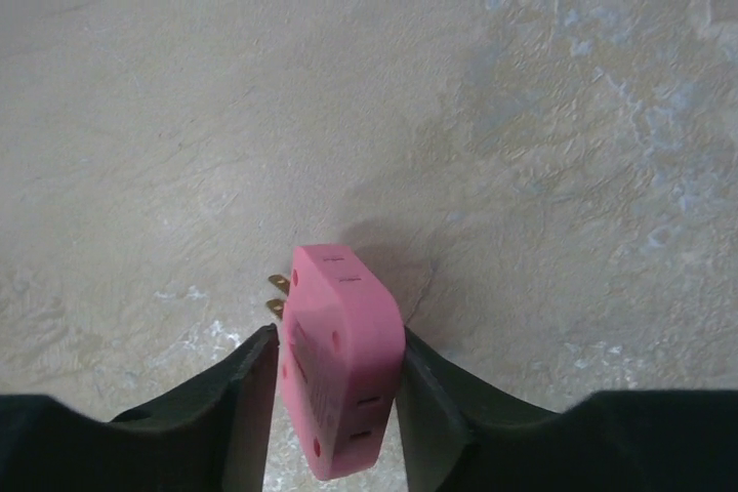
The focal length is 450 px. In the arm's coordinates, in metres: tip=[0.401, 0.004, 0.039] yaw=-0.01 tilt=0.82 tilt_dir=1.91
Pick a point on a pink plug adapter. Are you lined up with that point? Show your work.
Pink plug adapter: at (340, 359)
Spot straight below the gripper: (334, 331)
Offset right in the image: about 0.013 m
Offset up in the image: about 0.000 m
Image right, in the arm's axes = (cos(yaw), sin(yaw)) = (cos(-0.01), sin(-0.01)) = (1.000, -0.010)
Image up, in the arm's axes = (-sin(yaw), cos(yaw)) = (0.010, 1.000)
Move = offset right * image right + offset up * image up = 0.013 * (1.000, -0.010) + 0.000 * (0.010, 1.000) = (0.013, 0.000) m
New position = tip + move = (0.401, 0.004) + (0.013, 0.000) = (0.414, 0.004) m
Length of the move = sqrt(0.013^2 + 0.000^2) = 0.013 m
Lined up (within 0.02 m)? 0.013 < 0.02, so yes
